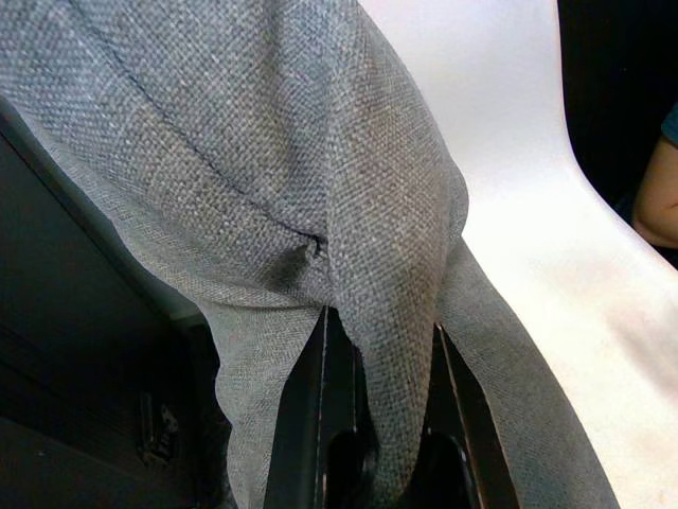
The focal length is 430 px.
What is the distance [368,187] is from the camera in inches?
2.50

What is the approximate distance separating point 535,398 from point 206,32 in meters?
0.110

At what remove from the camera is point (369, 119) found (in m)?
0.066

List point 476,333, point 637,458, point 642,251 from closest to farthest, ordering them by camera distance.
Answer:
point 476,333 < point 637,458 < point 642,251

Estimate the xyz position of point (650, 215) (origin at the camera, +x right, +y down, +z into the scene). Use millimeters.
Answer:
(409, -49, 569)

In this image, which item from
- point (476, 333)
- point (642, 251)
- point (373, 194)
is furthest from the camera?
point (642, 251)

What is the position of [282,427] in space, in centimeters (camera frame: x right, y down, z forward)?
(-0.9, 2.6, 6.4)

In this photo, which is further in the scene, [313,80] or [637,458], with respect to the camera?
[637,458]

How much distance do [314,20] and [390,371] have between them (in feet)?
0.182

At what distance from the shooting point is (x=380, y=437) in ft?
0.208

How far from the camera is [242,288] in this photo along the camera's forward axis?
98 mm

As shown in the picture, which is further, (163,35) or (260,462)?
(260,462)

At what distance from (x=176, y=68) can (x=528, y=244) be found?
1.587 feet

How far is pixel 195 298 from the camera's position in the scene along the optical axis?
5.04 inches

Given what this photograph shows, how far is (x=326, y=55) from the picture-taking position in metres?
0.068

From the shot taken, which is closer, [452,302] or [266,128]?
[266,128]

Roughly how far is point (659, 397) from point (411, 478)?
447 mm

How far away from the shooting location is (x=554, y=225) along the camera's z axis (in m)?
0.490

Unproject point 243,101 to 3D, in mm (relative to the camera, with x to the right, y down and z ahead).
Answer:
(-15, -23, 66)

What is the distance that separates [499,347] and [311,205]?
0.229 feet

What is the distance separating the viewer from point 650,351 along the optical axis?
0.423m

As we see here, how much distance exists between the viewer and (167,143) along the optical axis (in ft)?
0.217
